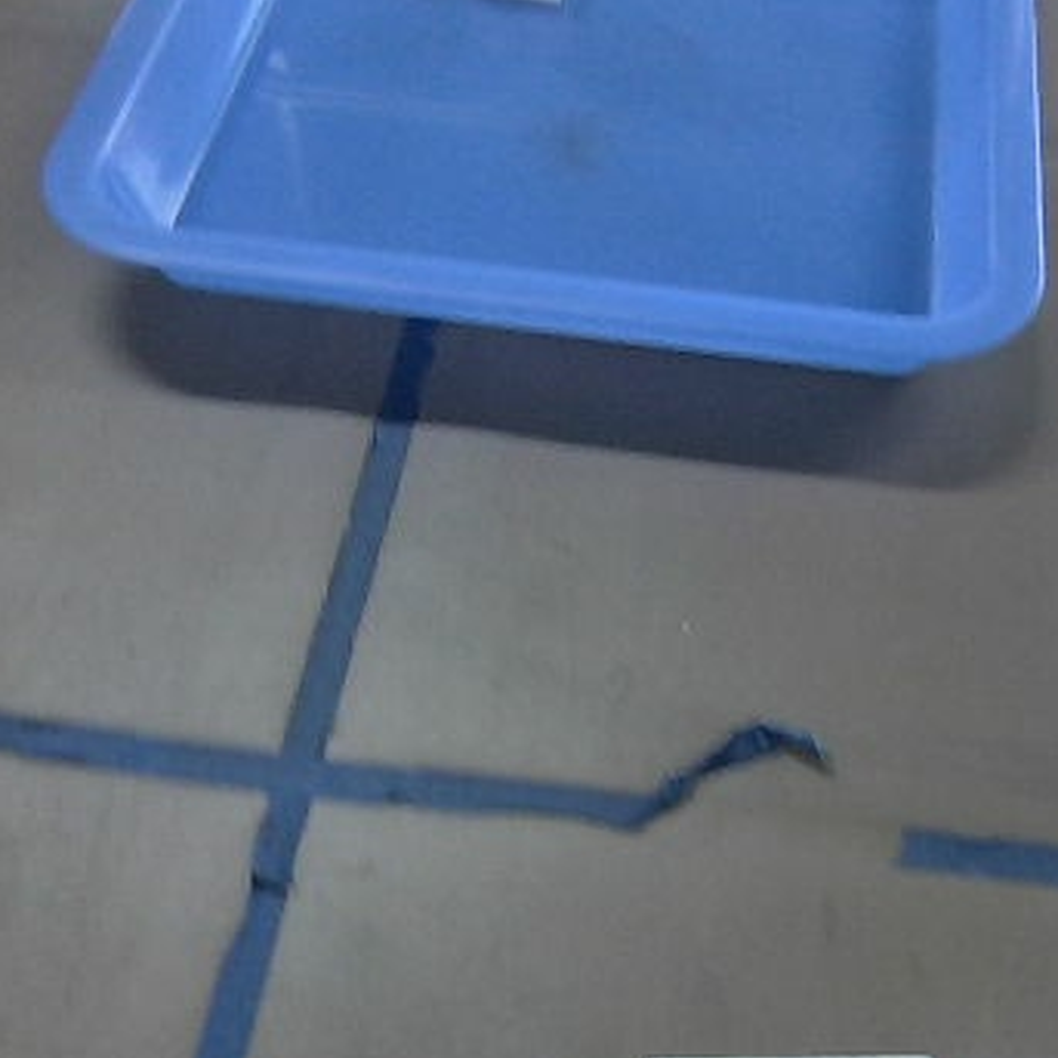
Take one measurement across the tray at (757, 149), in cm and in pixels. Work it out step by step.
Physical span: about 26.4 cm
Edges: (53, 146), (1037, 146)
Span in the image = 1037 - 53 = 984 px
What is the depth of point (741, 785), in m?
0.32
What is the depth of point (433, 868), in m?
0.31
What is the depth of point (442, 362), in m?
0.39
